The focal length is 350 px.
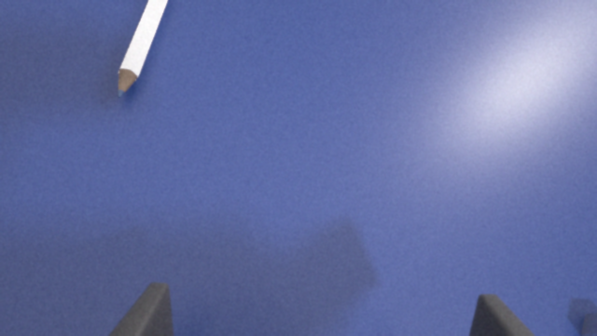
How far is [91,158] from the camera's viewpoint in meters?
0.140

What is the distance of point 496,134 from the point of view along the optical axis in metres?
0.180

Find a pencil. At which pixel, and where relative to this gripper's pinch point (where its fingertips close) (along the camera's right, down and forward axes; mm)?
[140,45], offset (-80, -98, 66)

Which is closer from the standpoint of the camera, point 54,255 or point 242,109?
point 54,255

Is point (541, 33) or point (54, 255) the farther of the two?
point (541, 33)

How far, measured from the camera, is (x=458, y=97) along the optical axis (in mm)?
189

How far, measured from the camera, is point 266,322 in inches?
4.79

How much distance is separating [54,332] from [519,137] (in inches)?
8.58

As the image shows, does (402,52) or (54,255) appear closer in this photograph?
(54,255)

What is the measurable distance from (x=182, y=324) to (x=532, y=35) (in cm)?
26.1

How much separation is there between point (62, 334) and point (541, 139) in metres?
0.228

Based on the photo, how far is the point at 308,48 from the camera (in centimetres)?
18.8

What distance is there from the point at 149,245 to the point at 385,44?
0.531 ft

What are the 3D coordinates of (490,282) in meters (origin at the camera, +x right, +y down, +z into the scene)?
(0.079, 0.047, 0.142)

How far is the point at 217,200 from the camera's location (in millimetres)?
140

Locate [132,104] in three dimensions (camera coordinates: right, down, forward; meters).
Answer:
(-0.074, -0.029, 0.154)

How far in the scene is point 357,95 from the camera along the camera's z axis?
0.178m

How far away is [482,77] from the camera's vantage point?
19.9 cm
